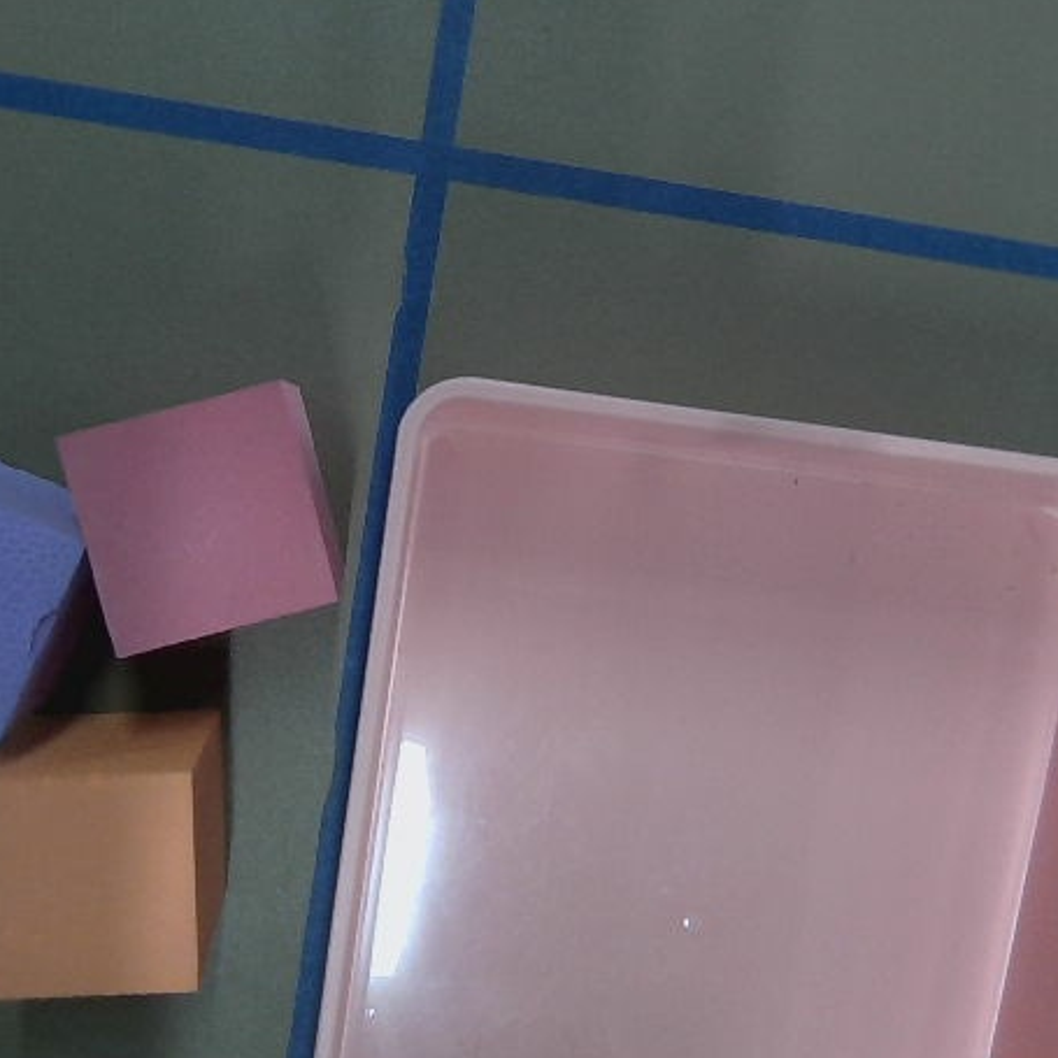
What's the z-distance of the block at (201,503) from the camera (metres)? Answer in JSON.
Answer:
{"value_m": 0.279}
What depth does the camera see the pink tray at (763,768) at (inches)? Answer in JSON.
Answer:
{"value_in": 13.9}
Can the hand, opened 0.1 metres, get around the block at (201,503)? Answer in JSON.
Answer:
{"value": true}
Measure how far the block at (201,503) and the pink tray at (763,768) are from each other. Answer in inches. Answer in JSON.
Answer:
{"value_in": 8.1}
